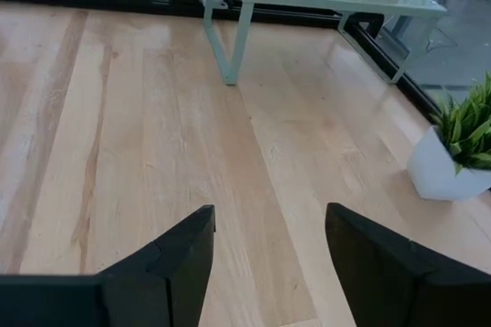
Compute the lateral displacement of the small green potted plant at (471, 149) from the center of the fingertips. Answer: right by 8.5 in
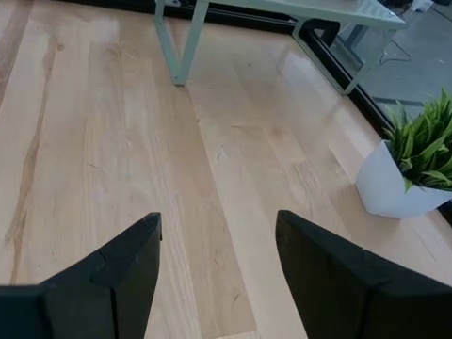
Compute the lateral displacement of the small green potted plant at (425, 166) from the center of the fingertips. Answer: right by 8.5 in
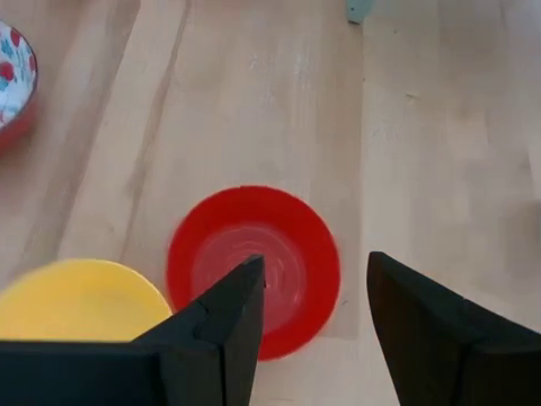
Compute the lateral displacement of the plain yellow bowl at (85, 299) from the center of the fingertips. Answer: left by 5.7 in
